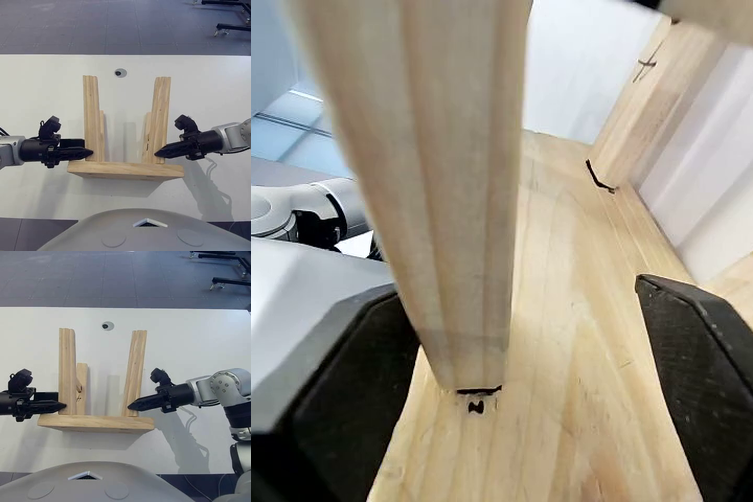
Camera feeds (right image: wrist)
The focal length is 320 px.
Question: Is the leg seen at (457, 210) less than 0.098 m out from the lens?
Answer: Yes.

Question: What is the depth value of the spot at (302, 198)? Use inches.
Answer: 14.4 in.

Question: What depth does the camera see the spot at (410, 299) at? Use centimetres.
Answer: 7.4 cm.

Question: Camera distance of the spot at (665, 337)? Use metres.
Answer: 0.078 m.

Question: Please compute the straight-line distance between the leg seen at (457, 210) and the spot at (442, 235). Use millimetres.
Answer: 6 mm.

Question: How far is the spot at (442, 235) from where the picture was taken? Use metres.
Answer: 0.064 m.

